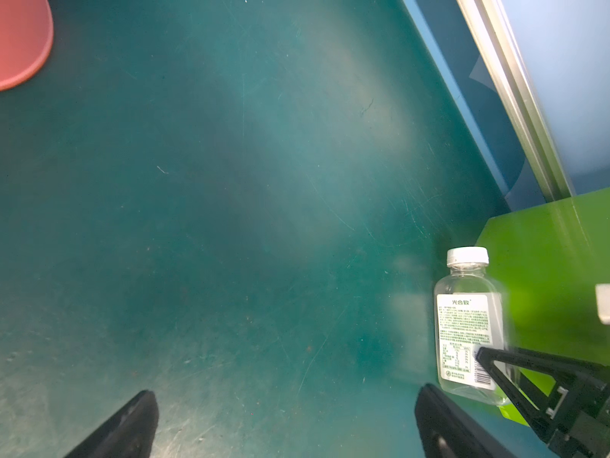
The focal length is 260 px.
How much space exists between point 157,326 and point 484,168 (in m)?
0.55

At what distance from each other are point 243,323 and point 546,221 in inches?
16.95

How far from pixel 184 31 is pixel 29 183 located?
0.14 meters

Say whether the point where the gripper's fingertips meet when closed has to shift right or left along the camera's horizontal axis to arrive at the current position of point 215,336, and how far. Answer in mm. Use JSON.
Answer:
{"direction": "left", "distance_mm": 52}

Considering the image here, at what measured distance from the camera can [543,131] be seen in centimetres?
39.3

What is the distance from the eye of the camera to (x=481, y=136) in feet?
1.52

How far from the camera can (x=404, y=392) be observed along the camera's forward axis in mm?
269

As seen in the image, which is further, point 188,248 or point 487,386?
point 487,386

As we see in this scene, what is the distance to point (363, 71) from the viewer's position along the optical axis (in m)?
0.31

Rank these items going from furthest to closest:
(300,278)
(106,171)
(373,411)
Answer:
1. (373,411)
2. (300,278)
3. (106,171)

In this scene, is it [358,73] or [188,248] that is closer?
[188,248]

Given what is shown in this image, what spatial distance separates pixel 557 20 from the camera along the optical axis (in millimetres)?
355

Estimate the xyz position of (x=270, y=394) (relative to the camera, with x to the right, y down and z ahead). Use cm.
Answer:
(-2.6, 11.5, 18.0)

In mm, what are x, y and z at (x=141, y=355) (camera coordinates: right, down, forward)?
(-96, 69, 138)

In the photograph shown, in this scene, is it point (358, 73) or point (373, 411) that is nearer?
point (373, 411)

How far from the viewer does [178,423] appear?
142 mm

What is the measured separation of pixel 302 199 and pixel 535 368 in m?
0.25

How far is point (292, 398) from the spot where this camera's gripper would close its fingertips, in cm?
12.1

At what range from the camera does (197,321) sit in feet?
0.52

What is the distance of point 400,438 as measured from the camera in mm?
255

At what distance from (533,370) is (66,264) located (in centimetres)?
36.6

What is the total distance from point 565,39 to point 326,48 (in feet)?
1.02

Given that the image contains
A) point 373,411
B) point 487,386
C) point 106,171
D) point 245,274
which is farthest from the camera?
point 487,386

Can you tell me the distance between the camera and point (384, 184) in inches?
11.90

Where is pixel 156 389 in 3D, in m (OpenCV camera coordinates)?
(-0.089, 0.089, 0.139)

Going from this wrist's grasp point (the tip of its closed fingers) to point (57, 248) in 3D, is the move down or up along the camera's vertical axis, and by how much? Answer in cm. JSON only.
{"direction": "up", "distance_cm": 4.8}

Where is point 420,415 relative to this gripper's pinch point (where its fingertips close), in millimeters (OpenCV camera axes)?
(49, 3, -2)
